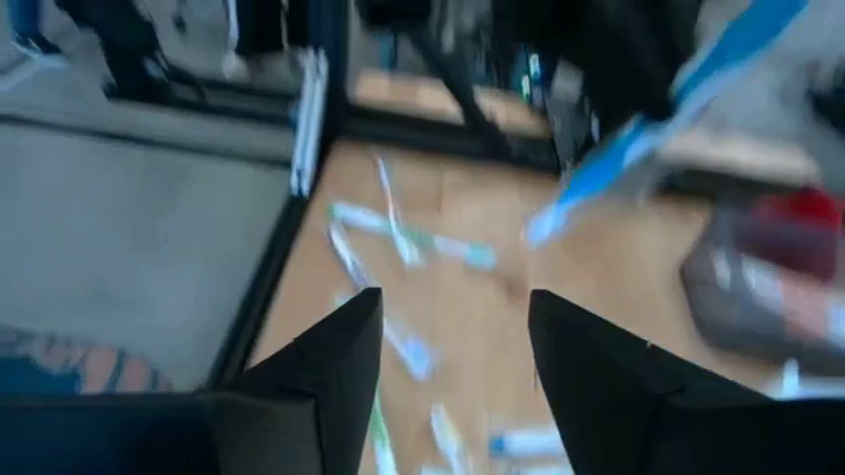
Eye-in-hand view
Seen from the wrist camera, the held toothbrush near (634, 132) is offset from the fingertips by 6.8 cm to the right.
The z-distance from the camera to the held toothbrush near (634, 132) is 15.9 cm.
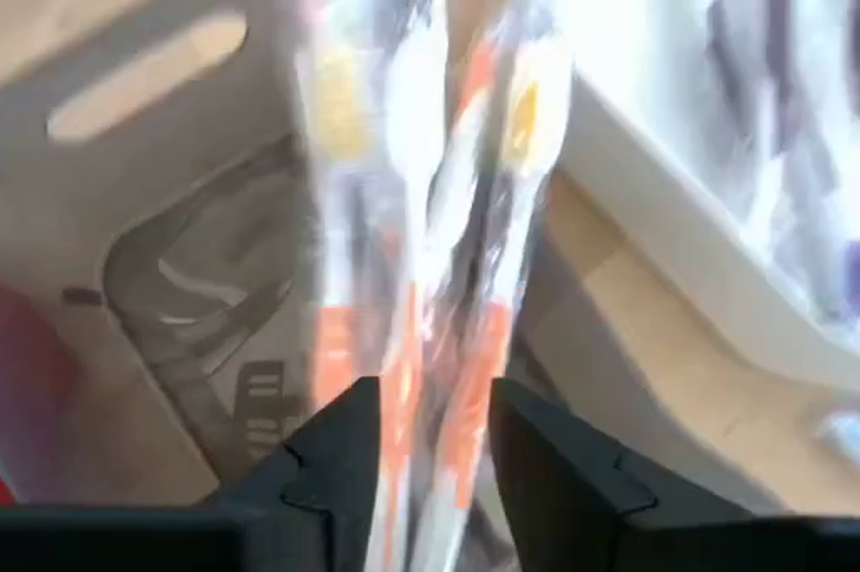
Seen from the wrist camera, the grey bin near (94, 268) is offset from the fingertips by 11.3 cm to the left.
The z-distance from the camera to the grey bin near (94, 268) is 19.2 cm.
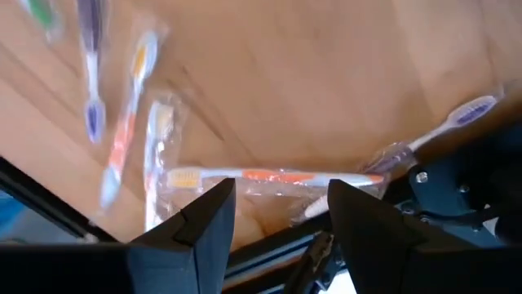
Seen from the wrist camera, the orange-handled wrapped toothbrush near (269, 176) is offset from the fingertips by 0.2 cm to the left.
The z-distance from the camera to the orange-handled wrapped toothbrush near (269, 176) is 23.6 cm.
